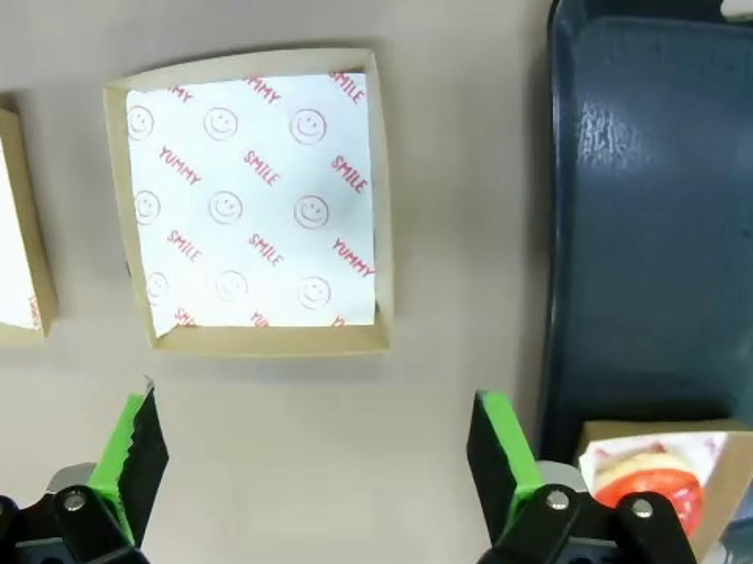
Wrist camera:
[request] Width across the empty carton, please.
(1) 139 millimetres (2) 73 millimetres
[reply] (1) 139 millimetres
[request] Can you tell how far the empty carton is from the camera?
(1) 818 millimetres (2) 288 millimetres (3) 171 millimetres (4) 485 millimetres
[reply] (2) 288 millimetres
